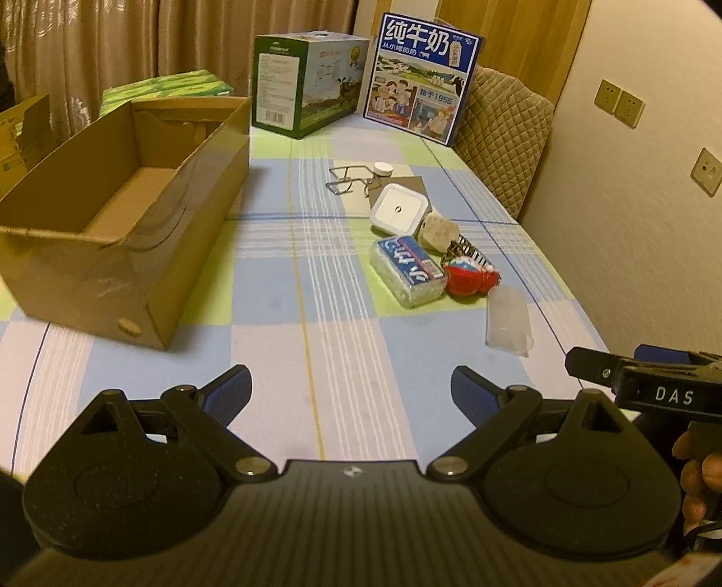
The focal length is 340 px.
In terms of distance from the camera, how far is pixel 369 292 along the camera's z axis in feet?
1.21

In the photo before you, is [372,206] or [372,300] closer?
[372,300]

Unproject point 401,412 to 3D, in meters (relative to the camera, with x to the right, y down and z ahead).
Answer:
(0.041, 0.108, 0.274)

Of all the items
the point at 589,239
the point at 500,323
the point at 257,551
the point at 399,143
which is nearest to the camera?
the point at 257,551

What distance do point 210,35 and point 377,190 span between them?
1.33 meters

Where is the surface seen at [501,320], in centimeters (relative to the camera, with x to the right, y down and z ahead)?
(17.0, 3.9, 36.1)

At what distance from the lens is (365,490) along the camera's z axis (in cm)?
5.4

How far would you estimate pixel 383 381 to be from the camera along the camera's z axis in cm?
29.4

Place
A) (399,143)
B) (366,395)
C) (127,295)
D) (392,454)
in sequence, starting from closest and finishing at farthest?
(127,295)
(392,454)
(366,395)
(399,143)

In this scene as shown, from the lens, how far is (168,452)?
5.7 cm

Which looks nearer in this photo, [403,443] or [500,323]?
[403,443]

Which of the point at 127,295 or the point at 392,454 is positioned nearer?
the point at 127,295

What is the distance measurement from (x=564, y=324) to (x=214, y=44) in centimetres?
165.2

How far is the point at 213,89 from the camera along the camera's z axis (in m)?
0.52

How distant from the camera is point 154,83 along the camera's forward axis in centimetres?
54.1

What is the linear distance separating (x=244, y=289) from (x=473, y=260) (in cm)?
25.6

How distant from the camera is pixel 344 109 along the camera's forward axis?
72.2cm

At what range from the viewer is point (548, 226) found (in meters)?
0.98

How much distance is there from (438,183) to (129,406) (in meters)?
0.59

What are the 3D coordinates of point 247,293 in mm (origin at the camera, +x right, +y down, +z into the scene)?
(-110, 7, 338)

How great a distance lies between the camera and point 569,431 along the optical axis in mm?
63

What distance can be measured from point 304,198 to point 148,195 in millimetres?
240

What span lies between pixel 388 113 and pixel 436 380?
653 mm
